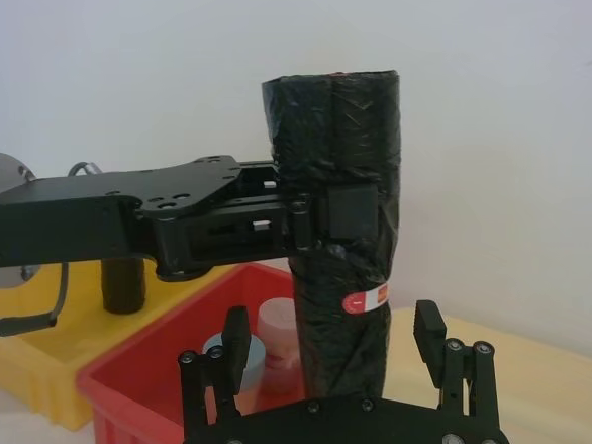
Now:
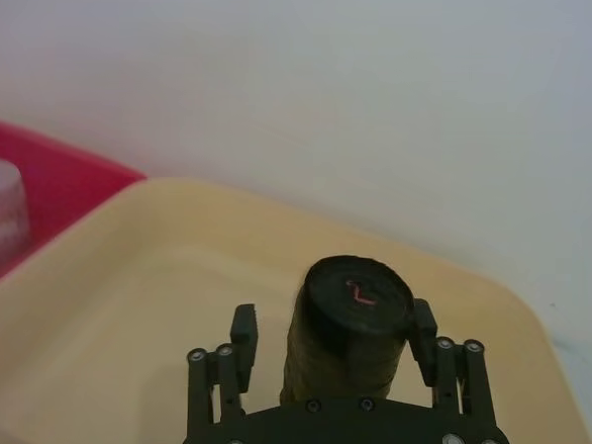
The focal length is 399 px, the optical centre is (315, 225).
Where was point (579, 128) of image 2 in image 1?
out of view
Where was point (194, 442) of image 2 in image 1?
on the gripper
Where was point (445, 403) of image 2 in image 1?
on the gripper
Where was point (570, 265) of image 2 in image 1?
out of view
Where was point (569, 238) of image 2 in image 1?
out of view
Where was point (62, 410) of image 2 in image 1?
out of view
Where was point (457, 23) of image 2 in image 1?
out of view
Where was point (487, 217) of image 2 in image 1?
out of view
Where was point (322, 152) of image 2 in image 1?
[512, 267]
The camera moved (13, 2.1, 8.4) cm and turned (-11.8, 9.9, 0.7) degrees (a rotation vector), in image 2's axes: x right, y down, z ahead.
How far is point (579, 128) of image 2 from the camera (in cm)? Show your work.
Same point in image 1: out of view, so can't triangulate
Depth by eye: about 30.8 cm
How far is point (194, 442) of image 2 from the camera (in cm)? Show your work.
Same point in image 1: it moves with the camera, so can't triangulate
Depth by eye: about 10.2 cm
